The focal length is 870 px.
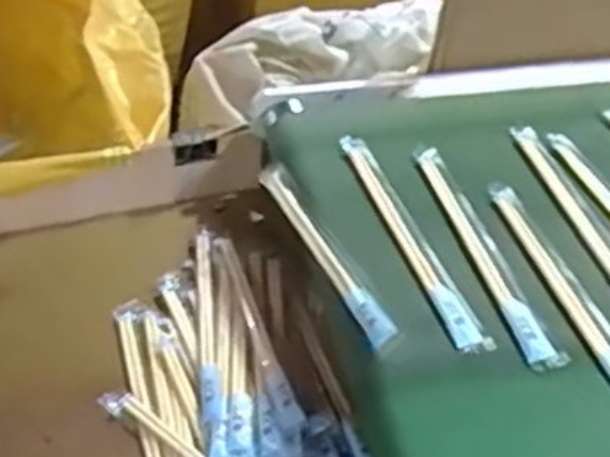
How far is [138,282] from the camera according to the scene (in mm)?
773

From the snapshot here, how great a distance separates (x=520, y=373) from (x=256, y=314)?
0.22 meters

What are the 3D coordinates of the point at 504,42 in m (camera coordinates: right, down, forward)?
(0.175, -0.166, 0.851)

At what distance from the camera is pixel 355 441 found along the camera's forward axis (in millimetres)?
661

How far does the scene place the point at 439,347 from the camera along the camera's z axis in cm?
61.8

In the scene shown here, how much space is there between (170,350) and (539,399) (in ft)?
0.95

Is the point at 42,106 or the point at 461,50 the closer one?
the point at 461,50

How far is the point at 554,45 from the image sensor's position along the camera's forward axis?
34.02 inches

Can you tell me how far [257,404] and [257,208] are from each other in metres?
0.26

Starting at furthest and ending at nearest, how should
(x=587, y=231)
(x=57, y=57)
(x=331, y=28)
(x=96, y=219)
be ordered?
(x=331, y=28) > (x=57, y=57) > (x=96, y=219) > (x=587, y=231)

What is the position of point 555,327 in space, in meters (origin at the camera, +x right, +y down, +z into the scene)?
(0.167, 0.069, 0.632)

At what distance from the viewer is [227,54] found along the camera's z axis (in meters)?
1.13

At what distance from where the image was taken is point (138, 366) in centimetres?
70.9

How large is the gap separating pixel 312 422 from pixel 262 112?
11.61 inches

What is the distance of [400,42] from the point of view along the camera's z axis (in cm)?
117.7

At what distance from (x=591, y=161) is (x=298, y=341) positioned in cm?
28.0

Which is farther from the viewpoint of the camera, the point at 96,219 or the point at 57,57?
the point at 57,57

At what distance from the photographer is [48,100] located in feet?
3.46

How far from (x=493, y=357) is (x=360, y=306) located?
0.306 feet

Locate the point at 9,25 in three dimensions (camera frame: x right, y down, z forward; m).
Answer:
(-0.339, -0.235, 0.983)

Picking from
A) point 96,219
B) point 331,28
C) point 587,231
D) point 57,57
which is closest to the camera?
point 587,231

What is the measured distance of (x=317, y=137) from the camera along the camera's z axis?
77.7 centimetres
